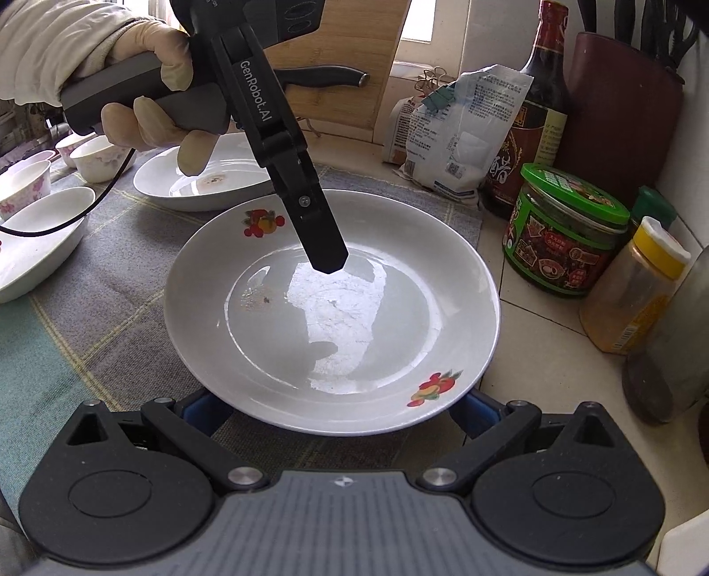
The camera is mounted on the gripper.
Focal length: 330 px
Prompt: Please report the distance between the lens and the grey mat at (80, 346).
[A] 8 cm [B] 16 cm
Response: [B]

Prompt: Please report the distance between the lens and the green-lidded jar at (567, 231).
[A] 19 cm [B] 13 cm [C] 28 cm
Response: [A]

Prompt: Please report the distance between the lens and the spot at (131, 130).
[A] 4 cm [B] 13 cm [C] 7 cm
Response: [B]

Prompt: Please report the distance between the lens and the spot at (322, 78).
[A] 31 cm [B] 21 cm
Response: [A]

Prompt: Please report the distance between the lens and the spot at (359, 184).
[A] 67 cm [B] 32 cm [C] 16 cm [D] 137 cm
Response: [B]

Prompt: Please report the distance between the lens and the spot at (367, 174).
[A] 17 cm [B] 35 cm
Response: [B]

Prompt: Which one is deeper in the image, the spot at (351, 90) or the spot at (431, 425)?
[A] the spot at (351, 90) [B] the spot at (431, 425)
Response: [A]

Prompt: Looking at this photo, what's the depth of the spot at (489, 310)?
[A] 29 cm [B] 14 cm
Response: [B]

